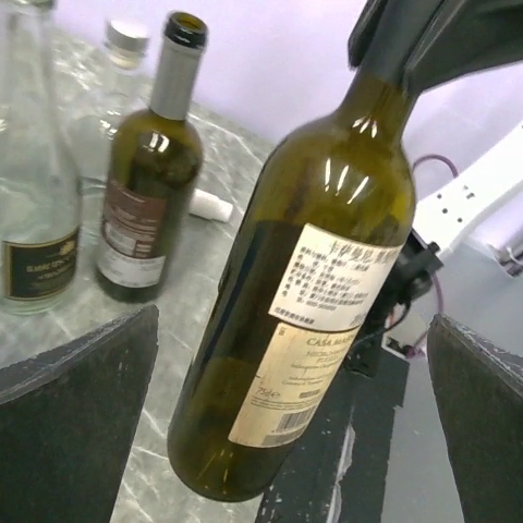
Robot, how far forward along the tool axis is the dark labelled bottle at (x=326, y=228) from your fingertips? Approx. 5.0 centimetres.
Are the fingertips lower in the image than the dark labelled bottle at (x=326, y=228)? Yes.
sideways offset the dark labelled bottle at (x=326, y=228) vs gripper Roughly 1.2 centimetres to the right.
